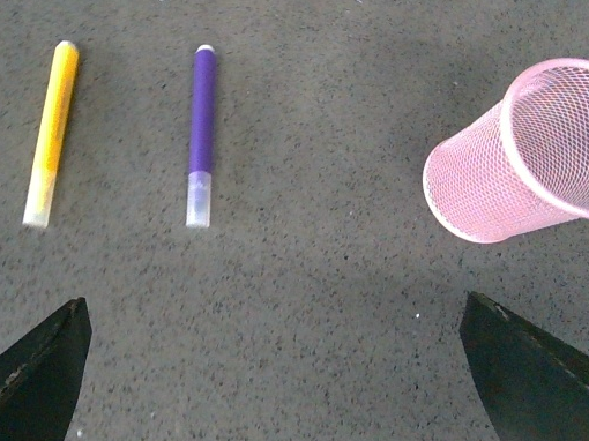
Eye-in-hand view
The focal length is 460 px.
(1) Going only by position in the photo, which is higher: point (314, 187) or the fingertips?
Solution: Point (314, 187) is higher in the photo.
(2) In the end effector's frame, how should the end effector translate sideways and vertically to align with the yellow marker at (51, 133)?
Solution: It's 12.4 cm left and 3.5 cm down in the gripper's frame.
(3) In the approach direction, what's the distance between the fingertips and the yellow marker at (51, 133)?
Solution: About 21.4 cm.
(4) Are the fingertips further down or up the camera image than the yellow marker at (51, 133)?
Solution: In the camera image, the fingertips appear further down.
